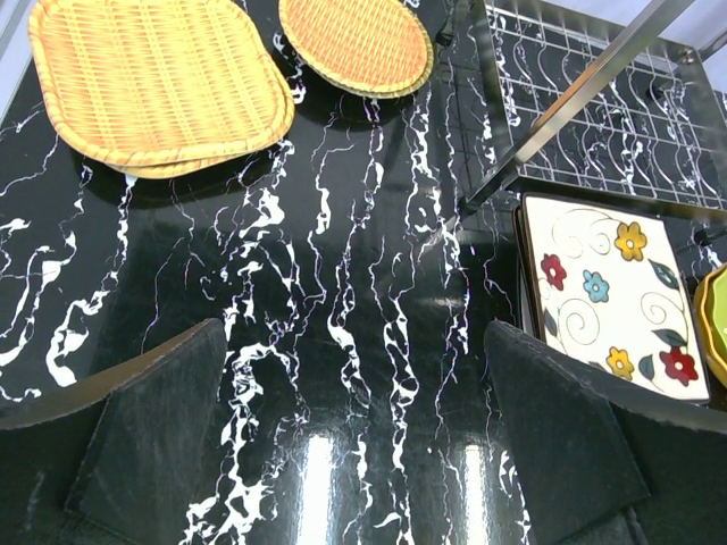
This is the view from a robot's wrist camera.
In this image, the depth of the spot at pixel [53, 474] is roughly 6.5 centimetres.
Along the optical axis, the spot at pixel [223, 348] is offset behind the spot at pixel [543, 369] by 3.7 centimetres.
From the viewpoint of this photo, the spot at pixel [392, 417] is 39.6 centimetres away.
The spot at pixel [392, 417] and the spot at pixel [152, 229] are 27.0 centimetres apart.
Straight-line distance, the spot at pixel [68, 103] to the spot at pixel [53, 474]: 40.0 centimetres.
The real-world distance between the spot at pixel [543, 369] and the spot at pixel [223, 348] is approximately 9.6 centimetres.
